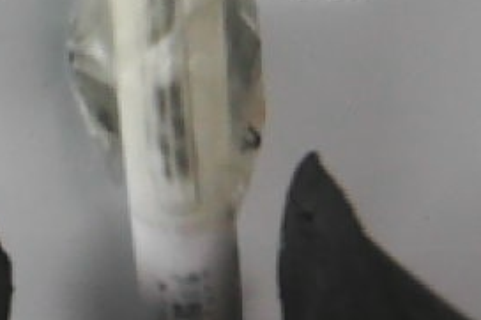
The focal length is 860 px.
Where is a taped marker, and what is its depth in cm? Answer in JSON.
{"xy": [165, 103], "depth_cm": 10.8}
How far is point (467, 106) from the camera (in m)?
0.151
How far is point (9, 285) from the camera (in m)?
0.127
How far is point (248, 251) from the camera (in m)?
0.146
